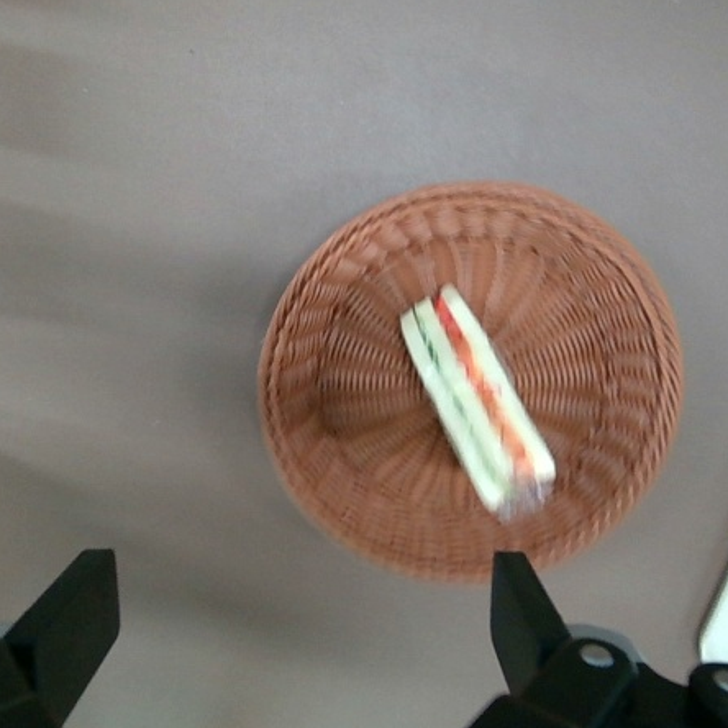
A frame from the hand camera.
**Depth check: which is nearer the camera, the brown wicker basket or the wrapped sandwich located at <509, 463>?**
wrapped sandwich

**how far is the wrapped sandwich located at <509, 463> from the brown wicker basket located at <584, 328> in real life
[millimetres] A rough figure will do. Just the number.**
147

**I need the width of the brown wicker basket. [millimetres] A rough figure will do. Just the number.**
291

